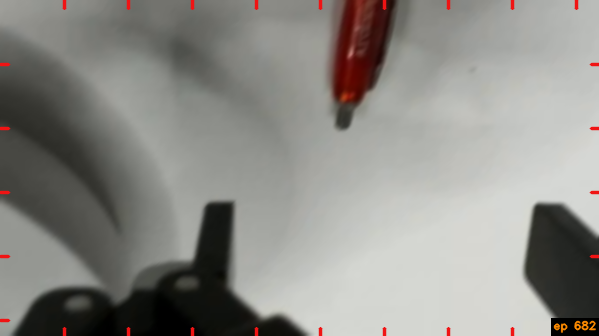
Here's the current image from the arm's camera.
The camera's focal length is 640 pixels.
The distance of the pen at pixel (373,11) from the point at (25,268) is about 170 mm.
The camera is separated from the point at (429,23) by 211 mm.
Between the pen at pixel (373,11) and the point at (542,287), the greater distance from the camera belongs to the pen at pixel (373,11).
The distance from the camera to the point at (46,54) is 212 mm.
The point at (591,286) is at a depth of 137 mm.
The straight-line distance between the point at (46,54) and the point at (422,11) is 125 mm.
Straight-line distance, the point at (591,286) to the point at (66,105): 174 mm.
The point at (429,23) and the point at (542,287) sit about 93 mm from each other.
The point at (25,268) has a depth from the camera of 255 mm.
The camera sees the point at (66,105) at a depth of 224 mm.
